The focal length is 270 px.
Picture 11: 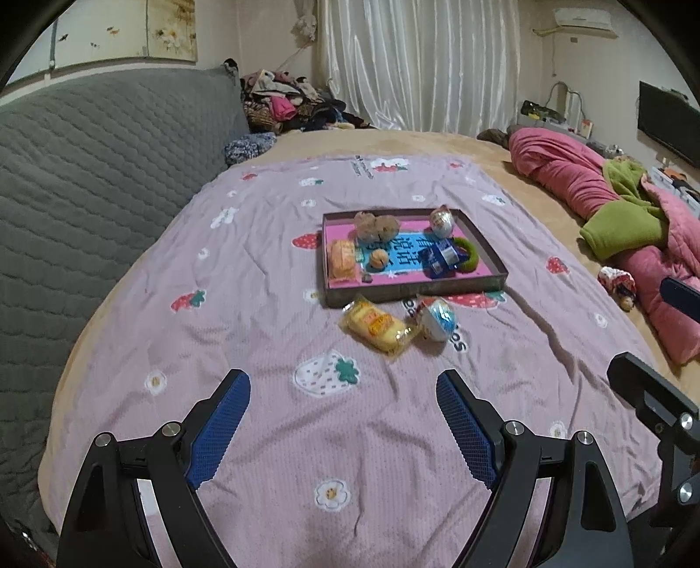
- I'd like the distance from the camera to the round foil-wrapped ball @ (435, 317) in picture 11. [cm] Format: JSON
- {"value_cm": 31.0}
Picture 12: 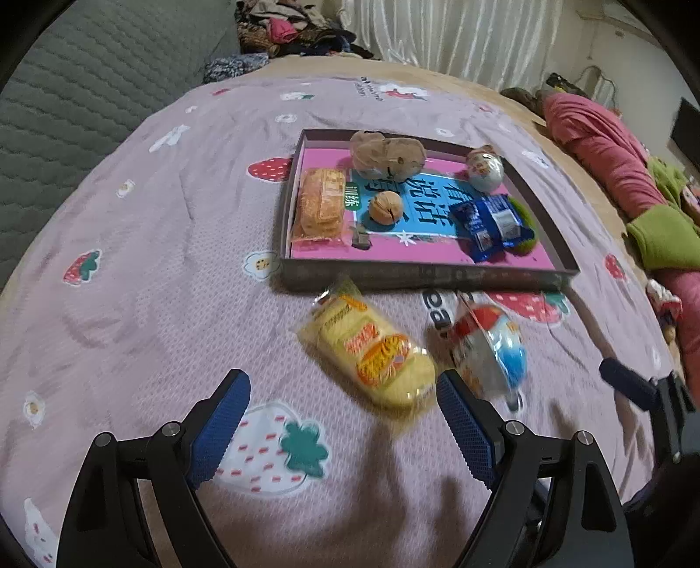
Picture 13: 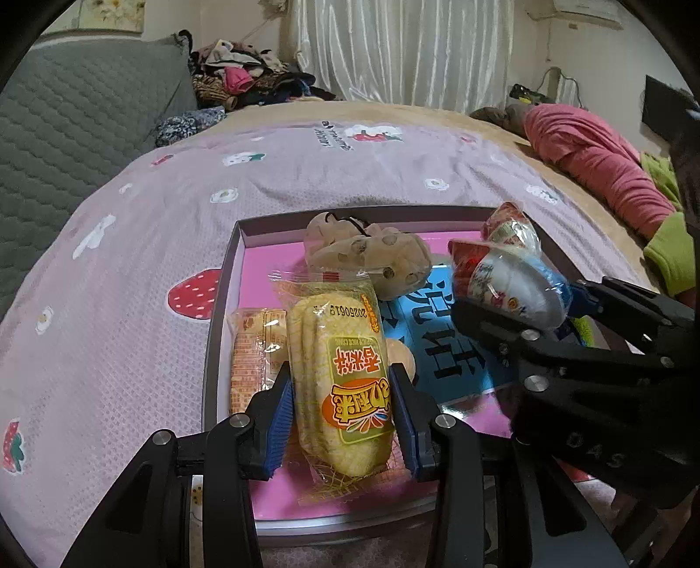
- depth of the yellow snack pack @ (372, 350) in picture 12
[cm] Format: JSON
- {"value_cm": 15.4}
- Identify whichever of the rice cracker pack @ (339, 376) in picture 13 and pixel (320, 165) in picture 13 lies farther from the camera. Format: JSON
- {"value": "pixel (320, 165) in picture 13"}
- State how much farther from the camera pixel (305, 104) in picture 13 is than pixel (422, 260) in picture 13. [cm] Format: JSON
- {"value_cm": 85.3}
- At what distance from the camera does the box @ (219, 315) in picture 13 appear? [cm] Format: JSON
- {"value_cm": 15.6}
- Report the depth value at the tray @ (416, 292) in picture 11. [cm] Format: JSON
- {"value_cm": 40.0}
